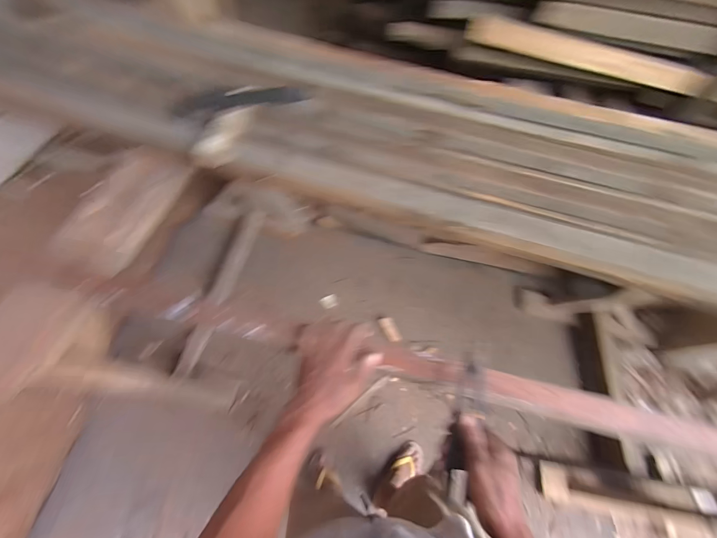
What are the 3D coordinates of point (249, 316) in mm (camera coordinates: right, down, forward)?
(-503, 219, 1408)

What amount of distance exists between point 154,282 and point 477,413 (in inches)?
55.51

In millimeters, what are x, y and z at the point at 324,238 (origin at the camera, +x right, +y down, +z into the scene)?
(-181, -162, 1632)

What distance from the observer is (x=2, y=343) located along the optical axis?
539 millimetres

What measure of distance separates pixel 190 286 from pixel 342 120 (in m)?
1.143

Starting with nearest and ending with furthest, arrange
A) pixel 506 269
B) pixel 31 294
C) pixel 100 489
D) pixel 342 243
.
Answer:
pixel 31 294 < pixel 100 489 < pixel 506 269 < pixel 342 243

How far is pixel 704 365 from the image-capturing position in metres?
1.232

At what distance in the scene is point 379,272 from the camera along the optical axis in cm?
166.8

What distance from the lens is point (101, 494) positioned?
3.372 feet

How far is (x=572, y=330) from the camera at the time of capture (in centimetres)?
129.5

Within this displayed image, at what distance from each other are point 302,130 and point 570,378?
1393 millimetres

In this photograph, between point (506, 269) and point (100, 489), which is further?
point (506, 269)

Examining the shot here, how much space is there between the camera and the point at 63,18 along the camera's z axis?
0.785 meters

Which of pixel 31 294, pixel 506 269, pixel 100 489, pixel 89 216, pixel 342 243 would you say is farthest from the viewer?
pixel 342 243

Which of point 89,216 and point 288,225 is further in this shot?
point 288,225

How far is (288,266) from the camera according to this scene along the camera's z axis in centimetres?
156.8

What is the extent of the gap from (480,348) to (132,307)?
1.387 m

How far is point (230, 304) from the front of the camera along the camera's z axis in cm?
137.1

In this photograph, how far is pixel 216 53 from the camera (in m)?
0.712

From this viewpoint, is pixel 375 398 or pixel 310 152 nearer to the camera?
pixel 310 152

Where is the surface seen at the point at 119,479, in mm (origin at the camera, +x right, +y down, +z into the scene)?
(-819, 721, 1048)

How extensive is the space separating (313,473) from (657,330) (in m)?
1.511

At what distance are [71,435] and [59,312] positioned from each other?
0.859 m
